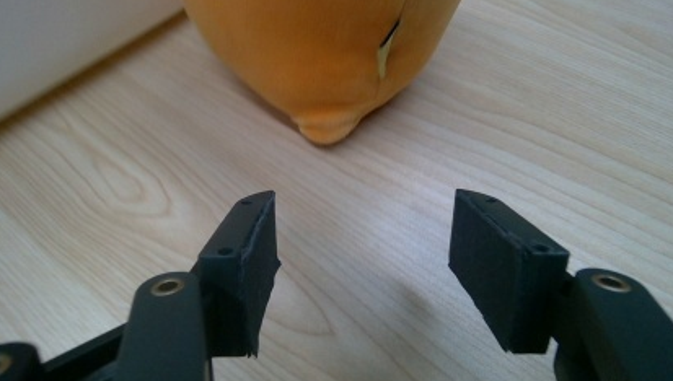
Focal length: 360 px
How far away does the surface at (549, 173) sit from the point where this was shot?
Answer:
I'd estimate 15.2 cm.
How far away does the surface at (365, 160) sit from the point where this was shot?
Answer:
I'd estimate 15.3 cm.
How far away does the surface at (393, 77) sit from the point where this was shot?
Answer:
I'd estimate 13.8 cm.
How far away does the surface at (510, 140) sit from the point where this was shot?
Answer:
I'd estimate 16.1 cm.
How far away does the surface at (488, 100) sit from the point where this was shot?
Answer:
I'd estimate 17.4 cm.
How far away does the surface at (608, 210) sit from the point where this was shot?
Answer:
I'd estimate 14.3 cm.
